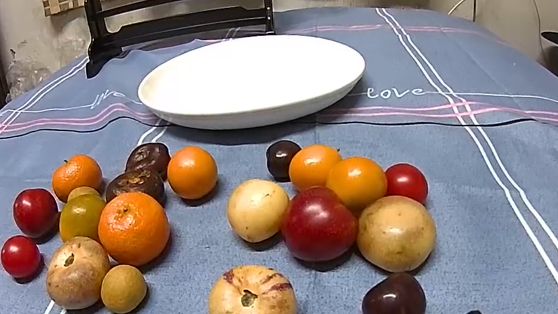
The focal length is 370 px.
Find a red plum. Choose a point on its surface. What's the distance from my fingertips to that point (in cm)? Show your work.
Where the fingertips would meet: pixel (307, 313), depth ≈ 12.9 cm
Red plum: pixel (319, 223), depth ≈ 19.3 cm
Forward = object depth - fingertip depth = 19.3 - 12.9 = 6.4 cm
Right of the fingertips ≈ 0.7 cm
Down from the fingertips ≈ -3.0 cm
Total distance = √(forward² + right² + down²) = √(6.4² + 0.7² + (-3.0)²) = 7.1 cm
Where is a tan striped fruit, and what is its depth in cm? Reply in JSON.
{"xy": [251, 306], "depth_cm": 15.9}
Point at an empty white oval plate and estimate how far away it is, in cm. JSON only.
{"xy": [249, 79], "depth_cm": 42.8}
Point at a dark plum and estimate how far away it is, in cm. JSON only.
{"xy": [393, 304], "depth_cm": 16.4}
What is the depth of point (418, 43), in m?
0.511
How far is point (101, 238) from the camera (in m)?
0.199
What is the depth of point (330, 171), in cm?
23.2
